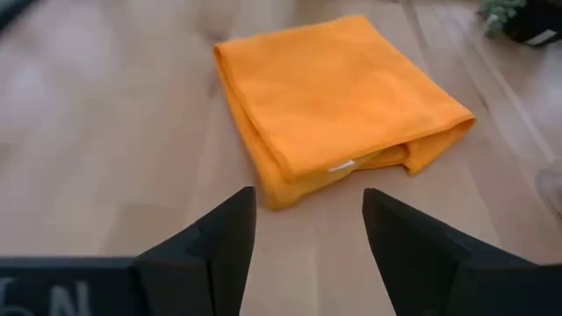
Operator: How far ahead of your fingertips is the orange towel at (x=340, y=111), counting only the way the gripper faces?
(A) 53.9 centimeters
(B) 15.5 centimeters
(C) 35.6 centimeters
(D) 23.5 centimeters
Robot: (B)
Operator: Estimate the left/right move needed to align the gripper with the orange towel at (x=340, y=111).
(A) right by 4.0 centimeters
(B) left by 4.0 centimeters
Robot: (A)
